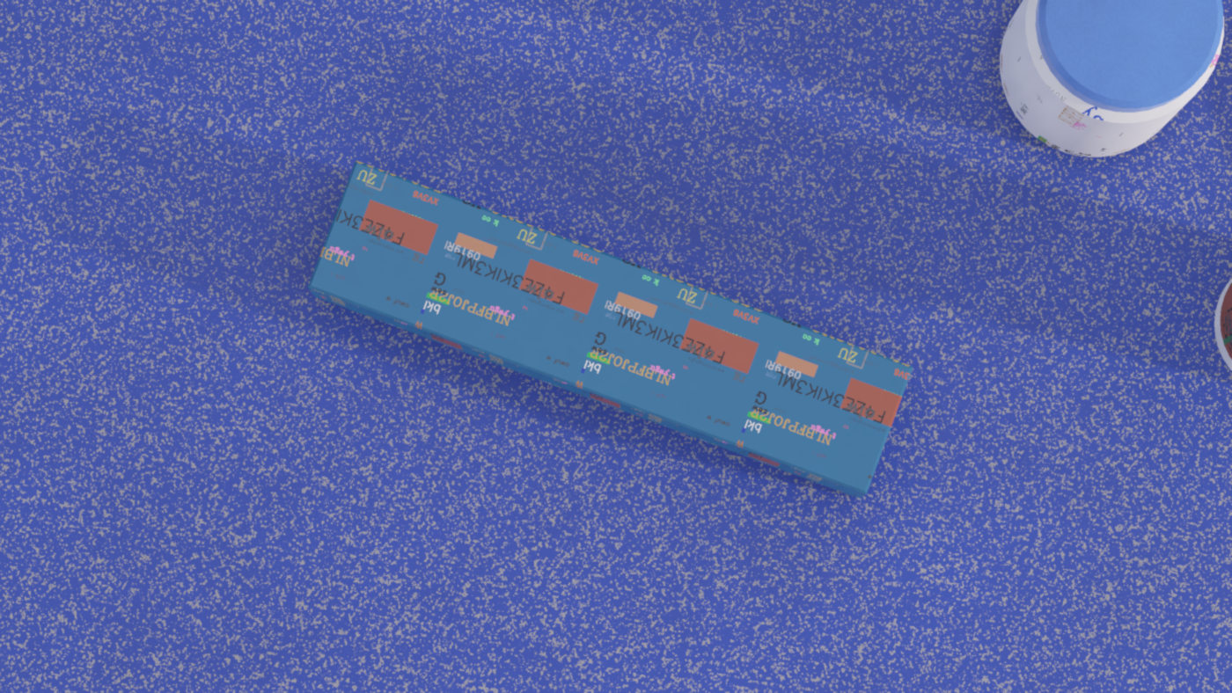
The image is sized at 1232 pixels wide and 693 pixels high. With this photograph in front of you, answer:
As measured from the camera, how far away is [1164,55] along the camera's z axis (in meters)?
1.482

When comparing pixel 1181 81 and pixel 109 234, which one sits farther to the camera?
pixel 109 234

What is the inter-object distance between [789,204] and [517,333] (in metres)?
0.109

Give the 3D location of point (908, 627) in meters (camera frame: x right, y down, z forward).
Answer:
(0.097, 0.093, 1.591)

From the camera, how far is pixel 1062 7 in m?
1.483

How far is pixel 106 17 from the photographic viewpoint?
1605 mm

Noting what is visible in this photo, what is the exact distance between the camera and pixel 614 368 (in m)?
1.557

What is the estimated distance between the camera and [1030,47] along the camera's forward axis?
1.502m

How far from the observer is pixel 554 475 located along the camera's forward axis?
1.594 meters

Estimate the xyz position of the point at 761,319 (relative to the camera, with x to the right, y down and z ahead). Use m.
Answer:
(0.047, -0.009, 1.559)

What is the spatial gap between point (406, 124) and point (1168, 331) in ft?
0.865

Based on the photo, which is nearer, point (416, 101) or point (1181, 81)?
point (1181, 81)

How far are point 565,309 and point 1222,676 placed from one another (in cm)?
25.1

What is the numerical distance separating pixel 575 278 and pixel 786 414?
0.268 ft

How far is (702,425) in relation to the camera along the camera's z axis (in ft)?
5.105

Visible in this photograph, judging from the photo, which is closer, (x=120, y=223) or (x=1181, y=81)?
(x=1181, y=81)

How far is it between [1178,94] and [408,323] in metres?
0.263

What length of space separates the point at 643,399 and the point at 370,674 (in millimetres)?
133

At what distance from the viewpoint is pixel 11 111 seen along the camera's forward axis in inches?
63.08

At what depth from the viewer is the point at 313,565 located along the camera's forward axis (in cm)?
159.2

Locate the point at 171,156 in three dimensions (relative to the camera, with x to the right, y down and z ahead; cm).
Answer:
(-14.9, -6.4, 160.1)
